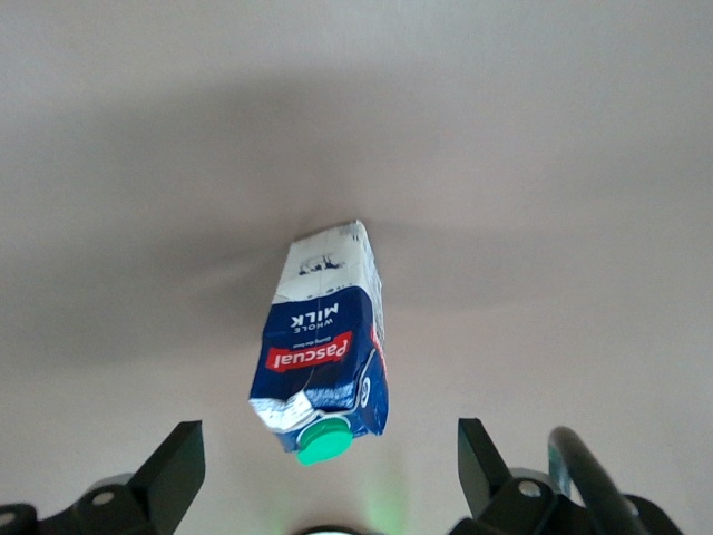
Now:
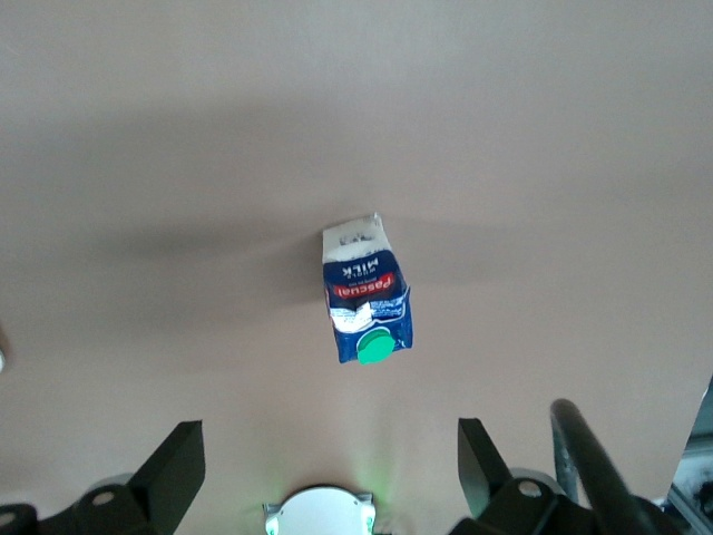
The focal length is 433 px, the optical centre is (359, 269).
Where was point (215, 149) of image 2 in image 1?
[136, 149]
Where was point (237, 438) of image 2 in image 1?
[223, 479]
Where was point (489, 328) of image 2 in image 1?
[520, 353]
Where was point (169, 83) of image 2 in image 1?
[59, 63]
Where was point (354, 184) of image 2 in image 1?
[325, 182]
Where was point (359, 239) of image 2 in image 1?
[323, 265]
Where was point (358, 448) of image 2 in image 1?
[365, 488]
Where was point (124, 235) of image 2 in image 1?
[47, 262]
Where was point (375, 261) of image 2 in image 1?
[335, 307]
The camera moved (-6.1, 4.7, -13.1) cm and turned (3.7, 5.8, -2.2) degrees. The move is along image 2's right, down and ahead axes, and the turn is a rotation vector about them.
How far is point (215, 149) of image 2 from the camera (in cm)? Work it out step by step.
In image 1: (136, 149)
Lens distortion: small
Without the rotation = (136, 149) rotated by (-3.7, -5.8, 2.2) degrees = (86, 163)
Shift in x = 86 − 215 = -129 px
Pixels from centre = 86 − 359 = -273 px
Depth = (focal length × move right − pixels from centre × move ahead) / shift = (433 × (-6.1) − (-273) × (-13.1)) / (-129) = (-2641.3 − 3576.3) / (-129) = -6217.6 / (-129) = 48.2 cm
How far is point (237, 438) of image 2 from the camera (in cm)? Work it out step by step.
In image 1: (223, 479)
Lens distortion: small
Without the rotation = (223, 479) rotated by (-3.7, -5.8, 2.2) degrees = (158, 517)
Shift in x = 158 − 237 = -79 px
Pixels from centre = 158 − 359 = -201 px
Depth = (focal length × move right − pixels from centre × move ahead) / shift = (433 × (-6.1) − (-201) × (-13.1)) / (-79) = (-2641.3 − 2633.1) / (-79) = -5274.4 / (-79) = 66.8 cm
